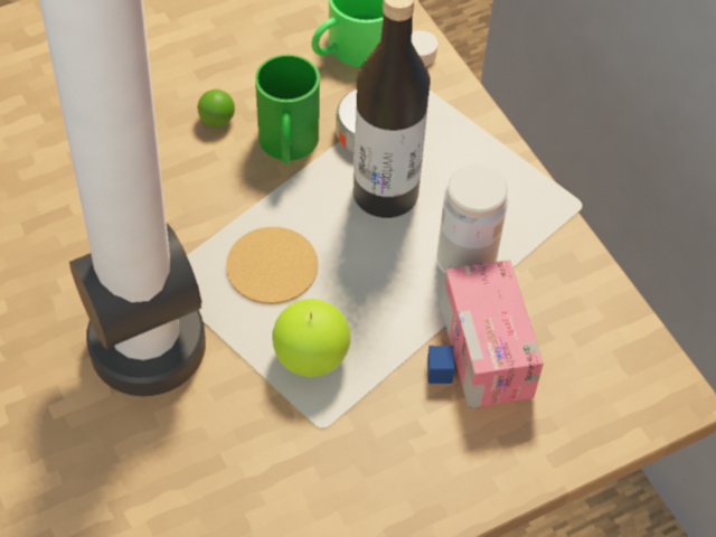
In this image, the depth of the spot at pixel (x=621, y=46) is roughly 1.84 m.
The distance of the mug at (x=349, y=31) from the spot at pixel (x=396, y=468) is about 0.55 m.
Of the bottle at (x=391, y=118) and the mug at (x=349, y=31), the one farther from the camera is the mug.
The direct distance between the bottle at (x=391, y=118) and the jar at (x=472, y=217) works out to 0.13 m.
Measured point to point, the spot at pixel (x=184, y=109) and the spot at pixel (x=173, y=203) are 0.14 m apart.
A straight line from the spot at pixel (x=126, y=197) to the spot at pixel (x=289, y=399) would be 0.35 m long.
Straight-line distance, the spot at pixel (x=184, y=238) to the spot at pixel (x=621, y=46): 0.73 m.
